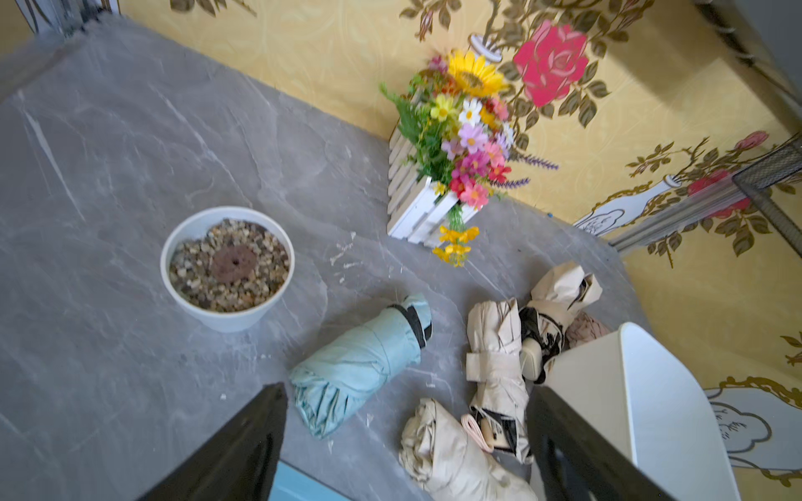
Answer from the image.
How far should the end effector advance along its axis to be level with the beige umbrella @ x=499, y=401? No need to be exact. Reply in plain English. Answer: About 14 centimetres.
How should I move, left or right, to get my gripper in line with the beige umbrella @ x=499, y=401? Reply in plain English. Answer: The answer is right.
